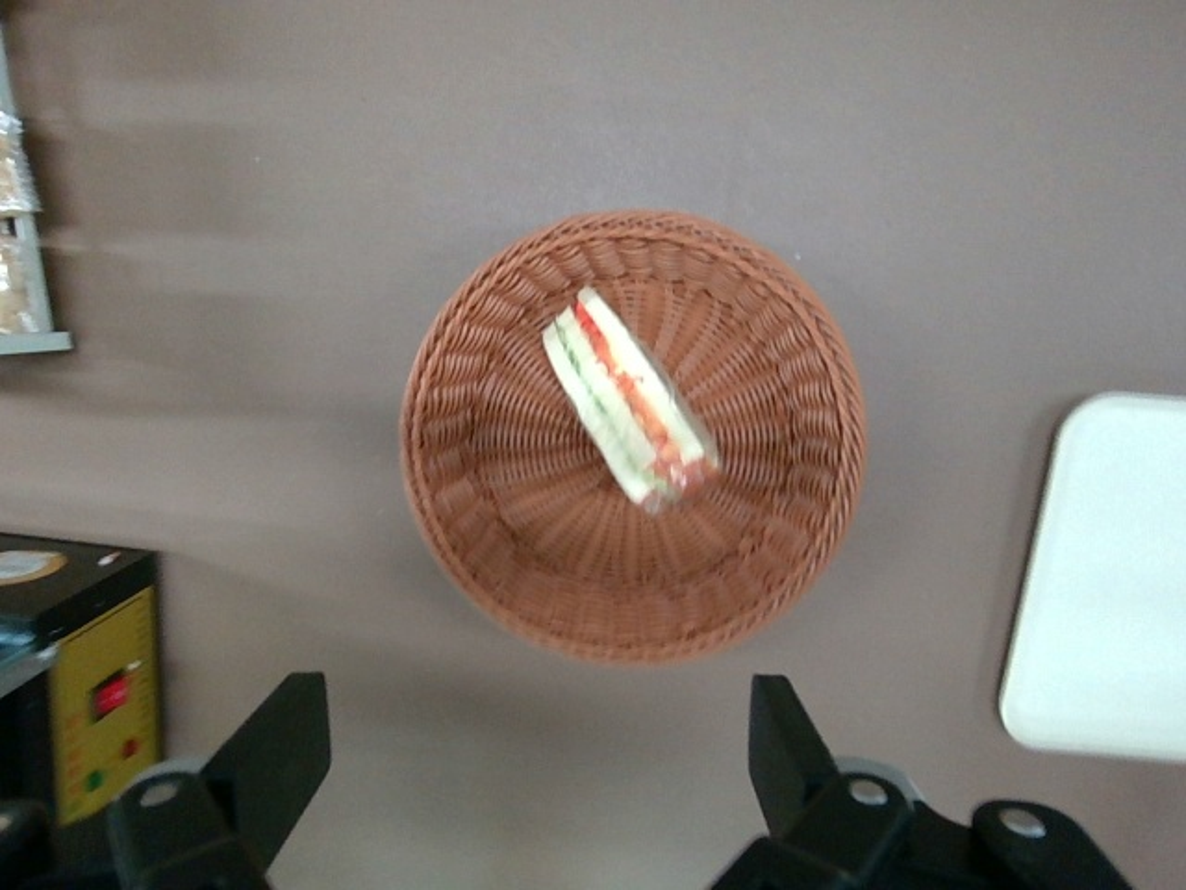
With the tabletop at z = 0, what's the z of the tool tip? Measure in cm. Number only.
35.2
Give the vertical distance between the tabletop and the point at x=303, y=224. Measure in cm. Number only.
0.0
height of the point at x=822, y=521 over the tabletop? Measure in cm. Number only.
5.0
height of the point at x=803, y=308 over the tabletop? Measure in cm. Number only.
5.9
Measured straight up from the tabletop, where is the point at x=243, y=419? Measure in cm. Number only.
0.0
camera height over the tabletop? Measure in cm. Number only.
50.0
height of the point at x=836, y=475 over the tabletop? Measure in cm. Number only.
5.1
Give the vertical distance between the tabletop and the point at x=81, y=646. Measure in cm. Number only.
8.7
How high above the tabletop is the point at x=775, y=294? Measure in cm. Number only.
5.2
